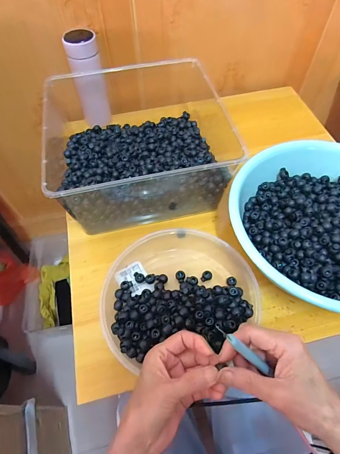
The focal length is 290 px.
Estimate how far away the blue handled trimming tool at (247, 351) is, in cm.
26.9
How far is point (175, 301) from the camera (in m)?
0.428
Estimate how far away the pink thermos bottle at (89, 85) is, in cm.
62.1
